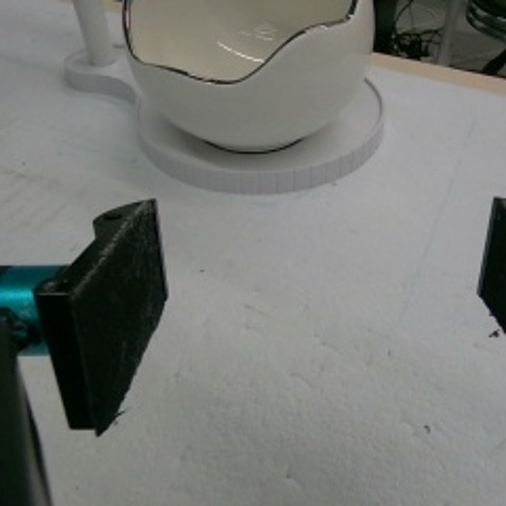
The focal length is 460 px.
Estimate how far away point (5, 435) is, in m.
0.049
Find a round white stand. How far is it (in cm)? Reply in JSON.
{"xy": [313, 163], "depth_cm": 26.2}
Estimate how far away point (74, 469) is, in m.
0.157
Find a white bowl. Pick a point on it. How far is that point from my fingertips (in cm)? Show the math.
Where the fingertips would meet: at (322, 279), depth ≈ 11.2 cm
White bowl: at (245, 85), depth ≈ 20.9 cm
Ahead = object depth − fingertip depth = 20.9 − 11.2 = 9.7 cm
Right of the fingertips ≈ -2.7 cm
Down from the fingertips ≈ -8.3 cm
Straight-line distance = √(ahead² + right² + down²) = √(9.7² + (-2.7)² + (-8.3)²) = 13.0 cm
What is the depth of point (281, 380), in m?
0.181
